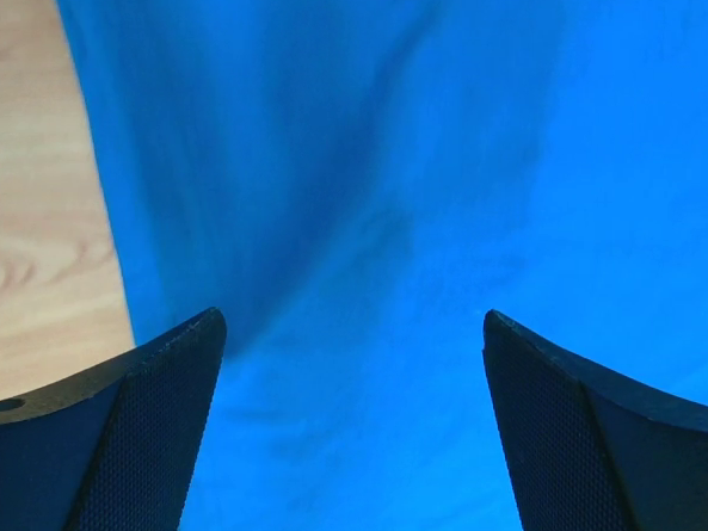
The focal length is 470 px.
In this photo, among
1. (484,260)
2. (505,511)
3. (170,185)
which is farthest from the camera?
(505,511)

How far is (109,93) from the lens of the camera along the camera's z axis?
0.469 ft

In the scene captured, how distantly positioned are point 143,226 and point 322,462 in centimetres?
13.8

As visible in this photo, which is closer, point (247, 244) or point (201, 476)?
point (247, 244)

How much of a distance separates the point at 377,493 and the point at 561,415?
0.174 meters

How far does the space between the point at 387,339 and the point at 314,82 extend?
0.107m

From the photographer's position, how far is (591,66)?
0.164 meters

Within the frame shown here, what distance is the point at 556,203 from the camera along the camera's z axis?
185 millimetres

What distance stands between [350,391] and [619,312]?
129mm

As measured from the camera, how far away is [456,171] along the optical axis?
173 mm

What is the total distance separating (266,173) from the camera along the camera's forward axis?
162mm

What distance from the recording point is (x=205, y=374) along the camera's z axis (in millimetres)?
132

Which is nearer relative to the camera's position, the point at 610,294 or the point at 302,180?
the point at 302,180

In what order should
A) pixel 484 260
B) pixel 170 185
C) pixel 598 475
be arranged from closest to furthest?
pixel 598 475 < pixel 170 185 < pixel 484 260

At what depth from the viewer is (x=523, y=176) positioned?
7.00 inches

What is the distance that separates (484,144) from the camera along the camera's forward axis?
170mm

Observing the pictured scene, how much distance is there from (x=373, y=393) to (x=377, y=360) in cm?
1.8

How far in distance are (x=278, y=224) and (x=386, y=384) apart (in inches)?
3.53

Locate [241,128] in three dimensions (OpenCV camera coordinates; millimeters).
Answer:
(-37, -46, 154)

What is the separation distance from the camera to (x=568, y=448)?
90 millimetres

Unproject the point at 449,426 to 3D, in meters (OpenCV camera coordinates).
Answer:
(0.047, 0.079, 0.228)

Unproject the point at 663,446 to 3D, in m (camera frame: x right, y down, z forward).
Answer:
(0.042, 0.025, 0.063)

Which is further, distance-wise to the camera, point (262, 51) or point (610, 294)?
point (610, 294)
